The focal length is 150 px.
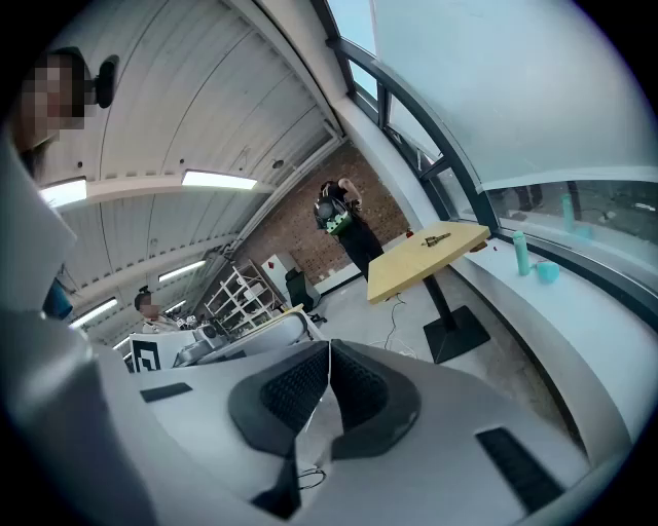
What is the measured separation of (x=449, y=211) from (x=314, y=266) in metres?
2.925

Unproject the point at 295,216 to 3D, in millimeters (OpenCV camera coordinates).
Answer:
(-783, -1083, 3469)

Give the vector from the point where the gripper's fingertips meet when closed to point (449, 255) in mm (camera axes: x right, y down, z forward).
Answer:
(486, -84, 423)

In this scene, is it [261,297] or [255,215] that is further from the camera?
[261,297]

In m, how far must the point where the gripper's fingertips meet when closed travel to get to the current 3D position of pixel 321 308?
3.192

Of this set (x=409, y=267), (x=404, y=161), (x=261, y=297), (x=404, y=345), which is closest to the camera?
(x=409, y=267)

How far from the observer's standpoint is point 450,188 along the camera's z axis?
58.83 inches

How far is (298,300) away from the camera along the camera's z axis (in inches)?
100.41

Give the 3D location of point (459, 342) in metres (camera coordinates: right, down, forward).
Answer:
(0.867, 0.534, 0.794)

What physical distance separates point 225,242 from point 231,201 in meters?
1.465

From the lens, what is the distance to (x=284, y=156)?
2600 millimetres

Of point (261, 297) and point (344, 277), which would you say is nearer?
point (344, 277)

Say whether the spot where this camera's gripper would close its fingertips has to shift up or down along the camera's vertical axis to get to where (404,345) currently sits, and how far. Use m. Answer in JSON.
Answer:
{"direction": "down", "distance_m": 0.628}

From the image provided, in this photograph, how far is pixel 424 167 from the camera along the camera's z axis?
1.563 m

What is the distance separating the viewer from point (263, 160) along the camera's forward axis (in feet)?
7.686

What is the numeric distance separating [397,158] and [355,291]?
2285mm

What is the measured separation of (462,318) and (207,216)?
402.0cm

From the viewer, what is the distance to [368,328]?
1.662 m

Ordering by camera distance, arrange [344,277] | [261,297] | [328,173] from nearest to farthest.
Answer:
[328,173]
[344,277]
[261,297]

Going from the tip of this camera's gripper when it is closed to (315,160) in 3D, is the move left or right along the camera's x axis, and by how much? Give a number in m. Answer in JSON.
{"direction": "left", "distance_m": 0.270}

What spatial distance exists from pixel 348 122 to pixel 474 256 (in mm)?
2236

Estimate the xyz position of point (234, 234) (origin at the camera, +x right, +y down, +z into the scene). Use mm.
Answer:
(-2696, -808, 4007)

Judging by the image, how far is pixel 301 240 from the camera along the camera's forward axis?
361.3 cm

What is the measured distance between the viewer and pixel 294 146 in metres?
2.488

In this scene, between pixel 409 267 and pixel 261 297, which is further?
pixel 261 297

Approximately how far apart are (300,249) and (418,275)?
329.6 cm

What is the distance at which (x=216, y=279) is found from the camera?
4.701 meters
